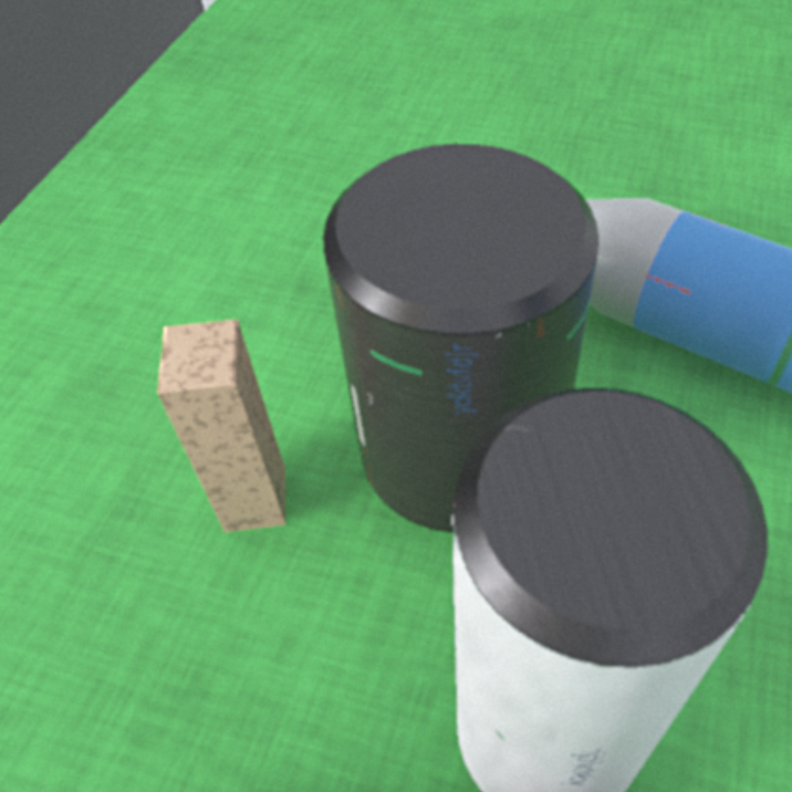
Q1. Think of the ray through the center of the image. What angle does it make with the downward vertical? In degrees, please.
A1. 37 degrees

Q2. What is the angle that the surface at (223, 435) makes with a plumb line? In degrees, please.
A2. 0 degrees

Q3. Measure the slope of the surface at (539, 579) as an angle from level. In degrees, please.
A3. 0 degrees

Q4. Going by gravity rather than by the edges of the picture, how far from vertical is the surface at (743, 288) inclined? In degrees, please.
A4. 55 degrees

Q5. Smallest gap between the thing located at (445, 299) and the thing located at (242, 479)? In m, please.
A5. 0.028 meters

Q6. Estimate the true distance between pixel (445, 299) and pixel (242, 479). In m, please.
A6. 0.101 meters

